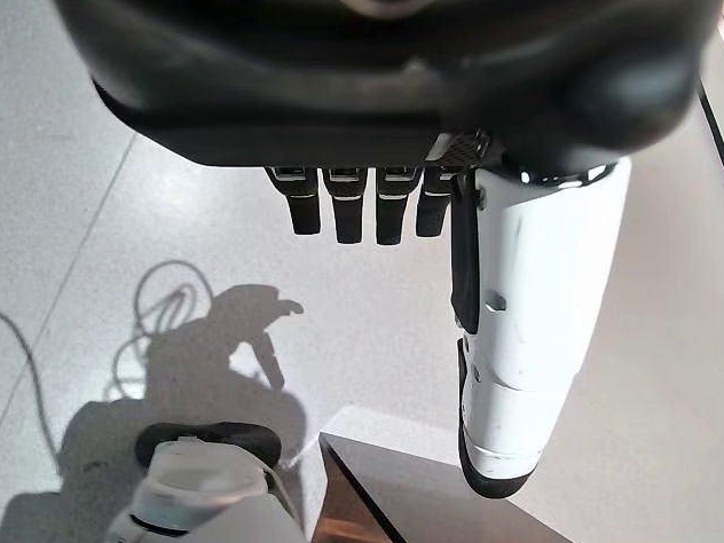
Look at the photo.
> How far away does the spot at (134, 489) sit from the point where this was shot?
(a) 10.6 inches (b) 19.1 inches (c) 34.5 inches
b
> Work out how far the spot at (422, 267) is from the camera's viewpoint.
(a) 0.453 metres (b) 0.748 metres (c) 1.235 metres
b
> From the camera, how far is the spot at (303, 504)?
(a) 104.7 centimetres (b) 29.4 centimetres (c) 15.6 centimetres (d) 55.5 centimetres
d
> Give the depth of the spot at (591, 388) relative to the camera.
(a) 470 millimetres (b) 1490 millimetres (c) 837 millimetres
c
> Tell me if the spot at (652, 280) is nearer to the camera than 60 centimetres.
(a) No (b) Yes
a
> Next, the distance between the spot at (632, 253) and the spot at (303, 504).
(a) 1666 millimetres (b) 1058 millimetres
b
